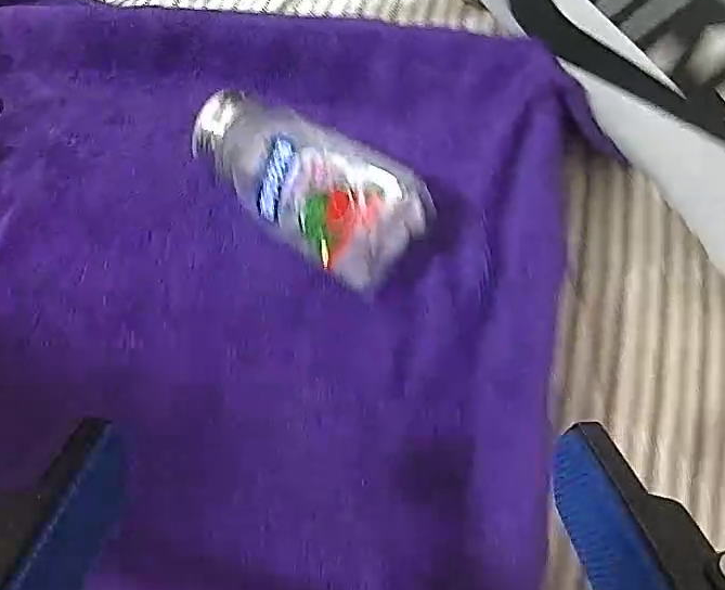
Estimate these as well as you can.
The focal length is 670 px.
The spot at x=362, y=420 appears at a camera distance of 193 millimeters.
Subtracting the depth of the spot at x=719, y=123 from that of the spot at x=708, y=245 gives 35 millimeters.
The distance from the camera to the spot at x=650, y=33 comes out to 179 millimeters.
The spot at x=236, y=214 is at a depth of 230 millimeters.
The spot at x=491, y=156 has a depth from the camera of 215 millimeters.
